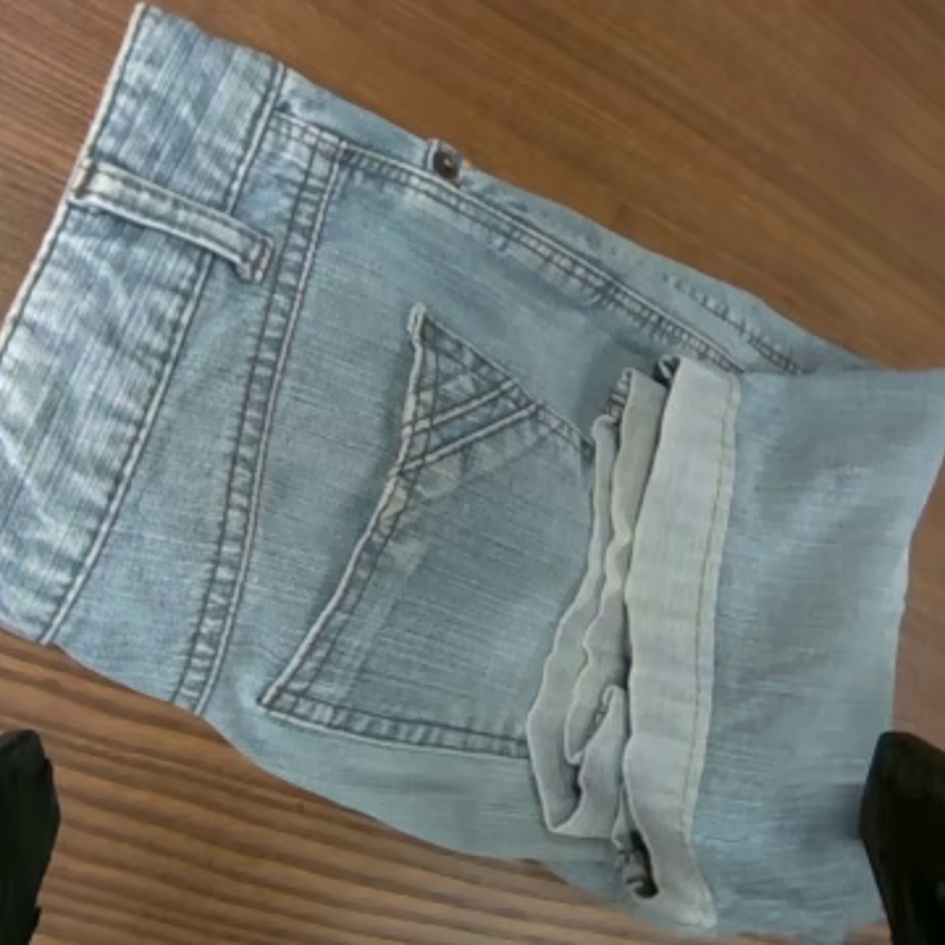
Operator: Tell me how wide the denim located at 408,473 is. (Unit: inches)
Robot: 9.1 in
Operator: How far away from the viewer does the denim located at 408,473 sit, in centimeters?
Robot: 29.1 cm
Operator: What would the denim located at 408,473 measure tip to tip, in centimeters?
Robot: 35.6 cm
